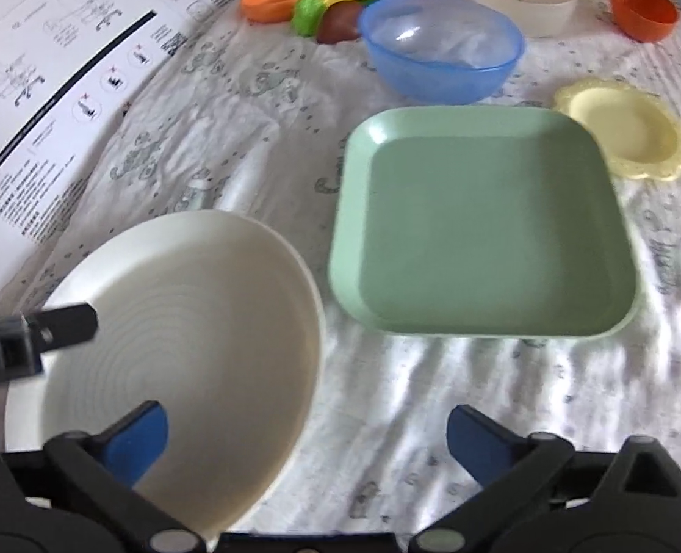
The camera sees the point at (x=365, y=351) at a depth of 19.5 centimetres.
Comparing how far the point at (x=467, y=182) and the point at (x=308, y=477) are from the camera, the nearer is the point at (x=308, y=477).
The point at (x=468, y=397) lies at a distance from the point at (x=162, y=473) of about 13.4 centimetres.
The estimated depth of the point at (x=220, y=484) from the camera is 16.2 centimetres.
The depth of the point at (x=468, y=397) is 17.4 centimetres.
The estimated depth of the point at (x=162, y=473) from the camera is 17.3 centimetres.
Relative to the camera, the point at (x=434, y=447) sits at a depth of 16.6 centimetres.
